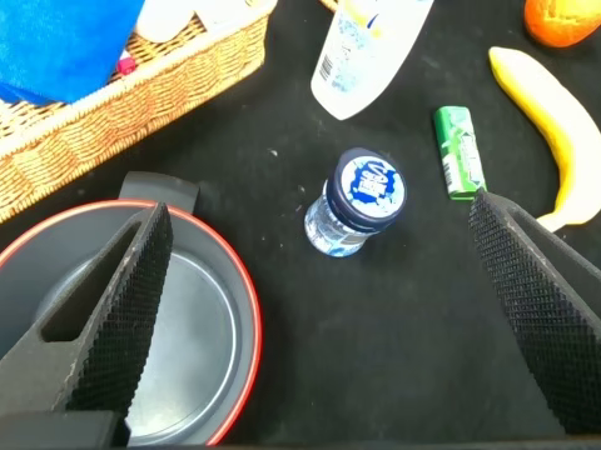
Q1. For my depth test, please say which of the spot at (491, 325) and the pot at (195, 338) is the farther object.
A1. My answer is the spot at (491, 325).

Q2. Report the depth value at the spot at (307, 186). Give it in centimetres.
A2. Looks like 31.9 centimeters.

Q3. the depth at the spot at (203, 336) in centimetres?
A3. I'd say 26.7 centimeters.

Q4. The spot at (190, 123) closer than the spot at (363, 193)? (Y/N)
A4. N

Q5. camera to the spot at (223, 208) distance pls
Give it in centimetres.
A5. I'd estimate 29.8 centimeters.

